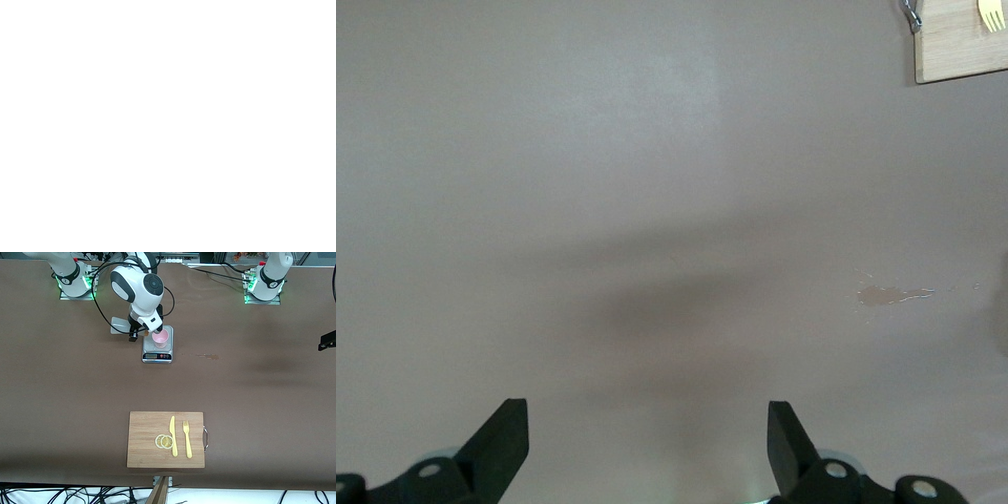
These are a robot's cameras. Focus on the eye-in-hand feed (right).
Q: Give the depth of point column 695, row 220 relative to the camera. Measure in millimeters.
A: Roughly 542 mm from the viewpoint.
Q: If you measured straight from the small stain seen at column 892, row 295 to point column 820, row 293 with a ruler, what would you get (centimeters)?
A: Around 10.7 cm, point to point.
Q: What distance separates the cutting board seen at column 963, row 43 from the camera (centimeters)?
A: I'd say 49.5 cm.
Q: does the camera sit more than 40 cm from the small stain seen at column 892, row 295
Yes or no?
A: yes
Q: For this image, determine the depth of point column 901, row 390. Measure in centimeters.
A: The camera is 62.6 cm from point column 901, row 390.
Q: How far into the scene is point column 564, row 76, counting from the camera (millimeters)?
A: Roughly 489 mm from the viewpoint.
